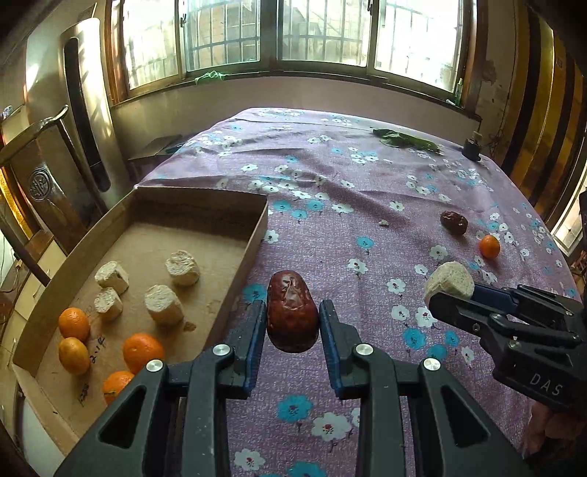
If I nudge the orange located at x=141, y=348 closer to the red date located at x=292, y=313, which way does it travel in the photo, right or left?

right

In the camera's view, should the gripper head right or left to get from the orange located at x=141, y=348 to the red date located at x=292, y=313?

right

